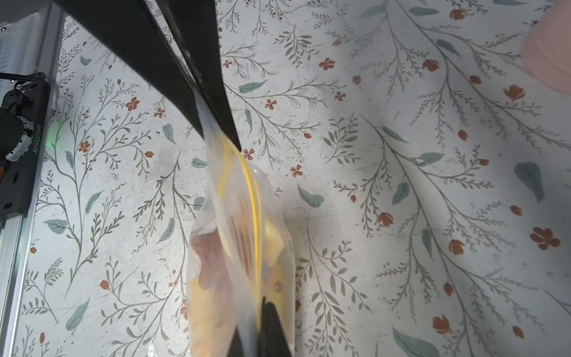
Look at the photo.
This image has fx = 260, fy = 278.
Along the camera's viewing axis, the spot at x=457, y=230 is 8.7 in out.
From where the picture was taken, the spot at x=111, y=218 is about 10.3 in away.
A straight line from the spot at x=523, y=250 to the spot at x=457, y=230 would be 1.7 in long.
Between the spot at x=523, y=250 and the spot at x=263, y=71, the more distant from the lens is the spot at x=263, y=71.
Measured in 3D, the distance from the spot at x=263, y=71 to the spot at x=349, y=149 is 5.4 in.
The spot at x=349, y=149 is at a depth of 10.2 in.
